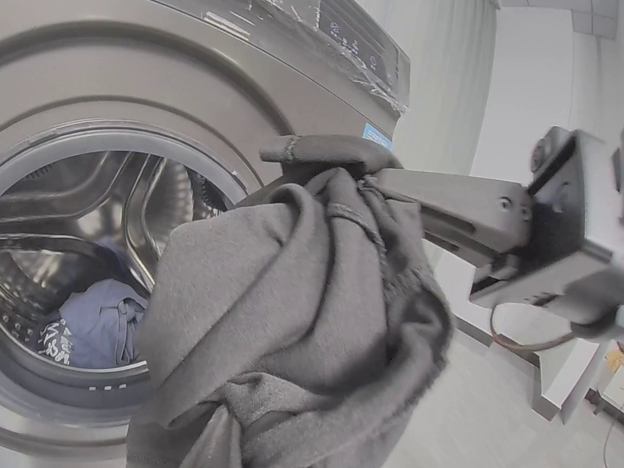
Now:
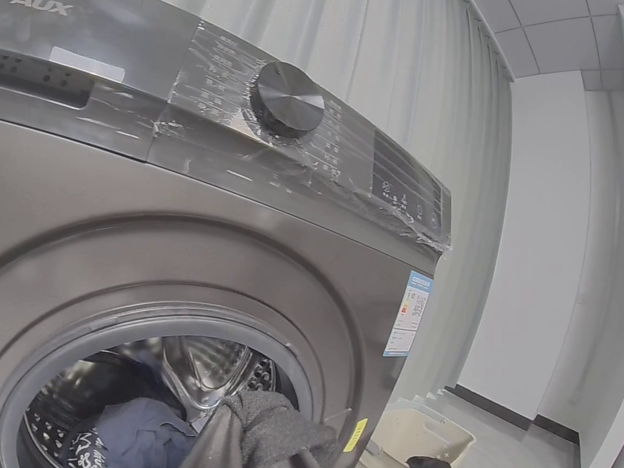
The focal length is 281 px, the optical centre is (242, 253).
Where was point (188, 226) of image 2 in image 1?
[127, 41]
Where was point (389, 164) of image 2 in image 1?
[339, 11]
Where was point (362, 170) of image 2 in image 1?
[308, 5]
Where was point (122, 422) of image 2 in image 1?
[85, 302]
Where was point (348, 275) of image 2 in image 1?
[297, 108]
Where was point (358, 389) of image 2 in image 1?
hidden
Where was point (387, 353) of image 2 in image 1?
hidden
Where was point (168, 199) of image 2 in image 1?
[106, 11]
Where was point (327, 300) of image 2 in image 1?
[276, 133]
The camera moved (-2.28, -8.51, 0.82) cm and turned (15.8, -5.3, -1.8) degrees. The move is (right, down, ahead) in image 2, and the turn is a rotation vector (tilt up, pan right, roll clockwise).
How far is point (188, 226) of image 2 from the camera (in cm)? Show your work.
Match in image 1: (127, 41)
Lens distortion: too large to triangulate
Depth ~ 20.0 cm
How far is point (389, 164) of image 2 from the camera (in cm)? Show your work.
Match in image 1: (339, 11)
Lens distortion: too large to triangulate
Depth ~ 26.3 cm
